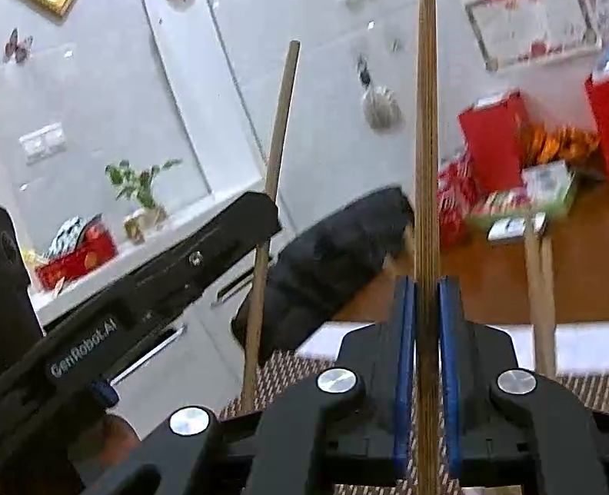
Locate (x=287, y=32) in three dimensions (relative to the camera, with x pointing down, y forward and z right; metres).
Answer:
(-0.615, 1.287, -0.072)

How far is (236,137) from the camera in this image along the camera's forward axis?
160.9 centimetres

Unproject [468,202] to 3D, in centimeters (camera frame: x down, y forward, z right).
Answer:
(-8.8, 91.0, 32.8)

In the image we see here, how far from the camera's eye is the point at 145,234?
132.1 cm

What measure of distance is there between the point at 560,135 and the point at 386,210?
15.85 inches

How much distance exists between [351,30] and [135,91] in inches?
35.49

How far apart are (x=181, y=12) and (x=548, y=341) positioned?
164.9 centimetres

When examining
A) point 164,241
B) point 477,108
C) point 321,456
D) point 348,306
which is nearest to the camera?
point 321,456

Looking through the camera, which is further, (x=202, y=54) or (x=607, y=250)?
(x=202, y=54)

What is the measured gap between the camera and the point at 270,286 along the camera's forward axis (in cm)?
85.2

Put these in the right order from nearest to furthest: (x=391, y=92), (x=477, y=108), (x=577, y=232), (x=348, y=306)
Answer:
(x=577, y=232), (x=348, y=306), (x=477, y=108), (x=391, y=92)

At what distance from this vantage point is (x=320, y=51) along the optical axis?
1.243 metres

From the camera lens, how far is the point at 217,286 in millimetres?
1441

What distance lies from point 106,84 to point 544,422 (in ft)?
5.807

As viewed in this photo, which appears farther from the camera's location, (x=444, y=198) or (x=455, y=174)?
(x=455, y=174)

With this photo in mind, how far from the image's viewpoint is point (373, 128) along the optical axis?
4.090 feet

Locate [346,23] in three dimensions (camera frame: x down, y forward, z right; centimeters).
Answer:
(-58.3, 114.6, 9.2)

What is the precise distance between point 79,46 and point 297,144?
0.888 m

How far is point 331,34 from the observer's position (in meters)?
1.195

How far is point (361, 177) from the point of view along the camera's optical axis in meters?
1.349

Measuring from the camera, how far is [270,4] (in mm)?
1280

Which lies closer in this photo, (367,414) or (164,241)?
(367,414)

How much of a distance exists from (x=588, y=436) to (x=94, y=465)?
165mm
